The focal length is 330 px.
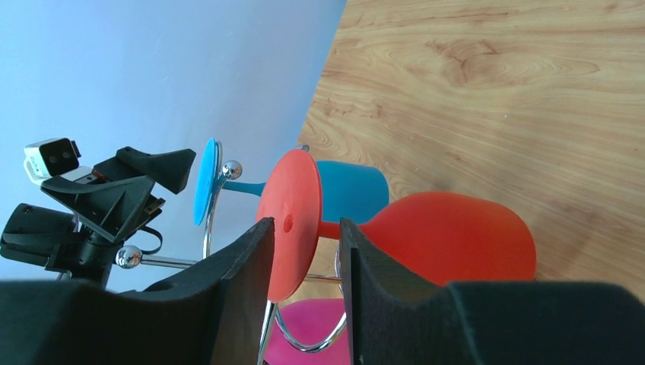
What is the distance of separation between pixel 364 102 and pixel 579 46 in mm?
327

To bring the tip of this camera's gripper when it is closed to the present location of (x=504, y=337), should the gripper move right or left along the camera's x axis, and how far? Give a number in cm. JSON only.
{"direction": "right", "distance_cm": 2.3}

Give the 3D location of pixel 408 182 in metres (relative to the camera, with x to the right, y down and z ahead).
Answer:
(0.119, 0.003, 0.437)

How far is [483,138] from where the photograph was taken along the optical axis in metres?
0.352

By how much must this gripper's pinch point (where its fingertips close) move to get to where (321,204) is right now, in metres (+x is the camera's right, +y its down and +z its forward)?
(0.007, -0.010, -0.012)

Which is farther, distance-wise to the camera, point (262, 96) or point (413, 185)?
point (262, 96)

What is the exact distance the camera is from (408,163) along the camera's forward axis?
1.465 ft

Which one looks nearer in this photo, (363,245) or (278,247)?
(363,245)

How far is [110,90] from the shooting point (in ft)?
2.224

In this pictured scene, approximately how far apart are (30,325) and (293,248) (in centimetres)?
12.2

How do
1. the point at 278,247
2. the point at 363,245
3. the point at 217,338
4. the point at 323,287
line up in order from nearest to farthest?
1. the point at 217,338
2. the point at 363,245
3. the point at 278,247
4. the point at 323,287

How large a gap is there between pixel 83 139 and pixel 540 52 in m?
0.813

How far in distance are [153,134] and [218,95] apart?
0.564 ft

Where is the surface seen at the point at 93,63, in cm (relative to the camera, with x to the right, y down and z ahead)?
(-45.2, -23.5, 65.0)

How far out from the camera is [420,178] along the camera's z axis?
420 mm

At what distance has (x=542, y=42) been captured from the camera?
1.036 feet

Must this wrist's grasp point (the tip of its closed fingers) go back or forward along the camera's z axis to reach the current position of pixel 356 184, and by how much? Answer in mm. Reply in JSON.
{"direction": "forward", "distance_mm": 157}

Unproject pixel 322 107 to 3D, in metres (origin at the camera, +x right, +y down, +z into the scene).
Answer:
(0.008, -0.161, 0.723)

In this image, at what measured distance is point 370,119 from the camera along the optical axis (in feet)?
1.801

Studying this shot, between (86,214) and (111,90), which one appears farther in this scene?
(111,90)

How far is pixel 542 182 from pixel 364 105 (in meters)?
0.337

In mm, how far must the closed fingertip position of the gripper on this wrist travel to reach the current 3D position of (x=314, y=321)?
210

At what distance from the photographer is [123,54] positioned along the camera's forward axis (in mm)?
663

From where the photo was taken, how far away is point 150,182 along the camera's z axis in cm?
34.4

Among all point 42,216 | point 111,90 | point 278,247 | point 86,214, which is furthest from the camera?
point 111,90

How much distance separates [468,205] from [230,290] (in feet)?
0.601

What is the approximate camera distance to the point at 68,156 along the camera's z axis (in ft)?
1.341
